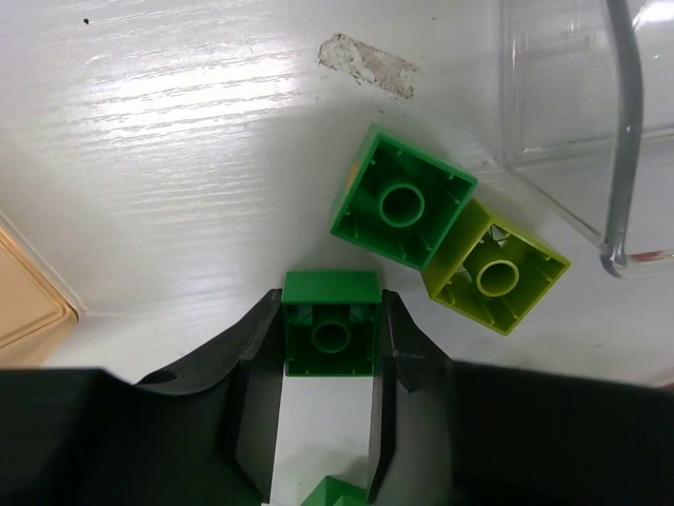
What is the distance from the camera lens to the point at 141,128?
12.9 centimetres

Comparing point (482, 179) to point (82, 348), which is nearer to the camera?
point (482, 179)

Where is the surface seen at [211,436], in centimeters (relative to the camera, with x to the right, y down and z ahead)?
(-1.7, 2.4, 5.5)

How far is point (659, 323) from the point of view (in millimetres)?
163

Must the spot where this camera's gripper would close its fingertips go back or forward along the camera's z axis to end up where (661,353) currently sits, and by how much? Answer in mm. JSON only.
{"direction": "forward", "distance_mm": 21}

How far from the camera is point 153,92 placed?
0.407 feet

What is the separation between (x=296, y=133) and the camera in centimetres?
13.0

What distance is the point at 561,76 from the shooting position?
0.123 m

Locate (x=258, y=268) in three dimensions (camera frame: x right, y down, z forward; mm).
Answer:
(-29, 4, 151)

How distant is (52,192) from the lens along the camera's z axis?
137mm

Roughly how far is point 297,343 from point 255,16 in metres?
0.102

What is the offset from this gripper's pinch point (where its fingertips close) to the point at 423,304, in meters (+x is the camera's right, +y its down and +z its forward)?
(0.039, 0.001, 0.009)

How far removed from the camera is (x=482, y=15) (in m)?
0.116

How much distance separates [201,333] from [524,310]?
4.68 inches

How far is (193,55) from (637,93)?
0.134 meters

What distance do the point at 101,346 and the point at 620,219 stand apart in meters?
0.202

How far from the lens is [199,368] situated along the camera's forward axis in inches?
3.13

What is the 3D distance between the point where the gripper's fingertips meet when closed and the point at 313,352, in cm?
1.8

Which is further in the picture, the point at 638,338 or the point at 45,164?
the point at 638,338

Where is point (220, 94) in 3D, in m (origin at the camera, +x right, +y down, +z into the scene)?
(-0.035, -0.049, 0.124)

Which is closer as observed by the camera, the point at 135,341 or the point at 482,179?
the point at 482,179

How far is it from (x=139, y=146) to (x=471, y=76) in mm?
105

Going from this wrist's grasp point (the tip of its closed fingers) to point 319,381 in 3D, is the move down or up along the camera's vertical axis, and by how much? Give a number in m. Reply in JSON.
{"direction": "down", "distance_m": 0.036}

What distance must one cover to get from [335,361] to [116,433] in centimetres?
11.1

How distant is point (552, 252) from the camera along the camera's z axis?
0.125 metres
